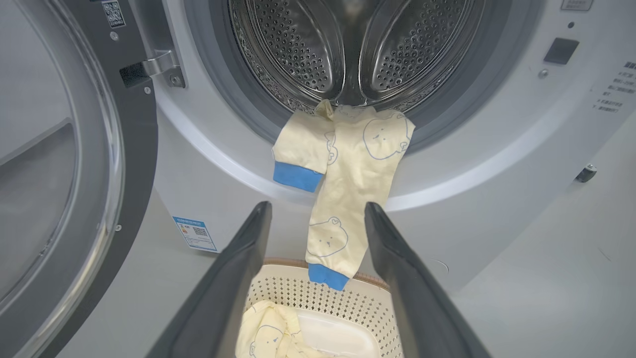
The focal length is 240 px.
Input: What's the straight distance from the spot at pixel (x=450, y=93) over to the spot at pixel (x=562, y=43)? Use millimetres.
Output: 103 mm
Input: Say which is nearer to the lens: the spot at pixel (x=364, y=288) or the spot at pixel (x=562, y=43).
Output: The spot at pixel (x=562, y=43)
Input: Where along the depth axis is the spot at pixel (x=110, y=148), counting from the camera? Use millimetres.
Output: 218 mm
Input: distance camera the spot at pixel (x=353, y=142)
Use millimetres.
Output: 308 mm
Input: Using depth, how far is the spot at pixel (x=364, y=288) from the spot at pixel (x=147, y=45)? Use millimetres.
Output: 432 mm
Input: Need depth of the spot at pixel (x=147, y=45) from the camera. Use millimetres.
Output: 247 mm
